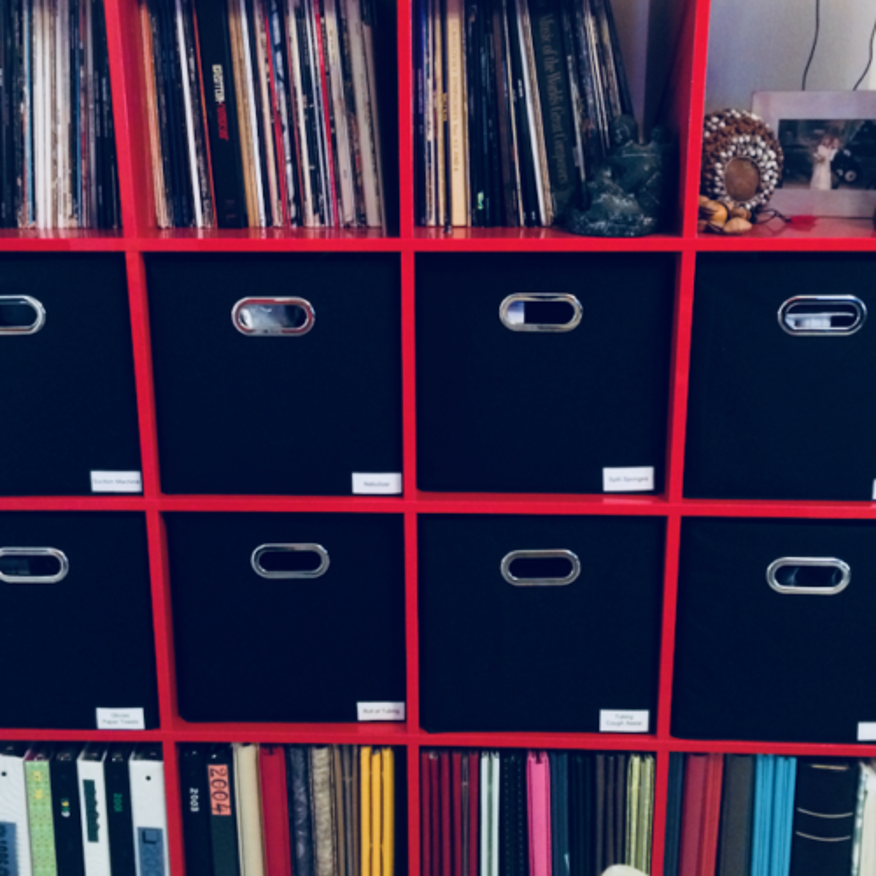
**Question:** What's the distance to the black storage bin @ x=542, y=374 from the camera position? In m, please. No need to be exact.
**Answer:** 1.77 m

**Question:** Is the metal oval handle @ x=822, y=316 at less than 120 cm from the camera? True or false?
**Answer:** false

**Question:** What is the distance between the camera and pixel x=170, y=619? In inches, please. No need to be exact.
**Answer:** 74 in

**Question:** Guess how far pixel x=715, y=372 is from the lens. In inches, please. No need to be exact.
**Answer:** 69 in

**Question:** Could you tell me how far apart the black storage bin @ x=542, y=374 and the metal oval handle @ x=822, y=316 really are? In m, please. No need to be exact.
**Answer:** 0.36 m

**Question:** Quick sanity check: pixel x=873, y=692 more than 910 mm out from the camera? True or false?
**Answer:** true

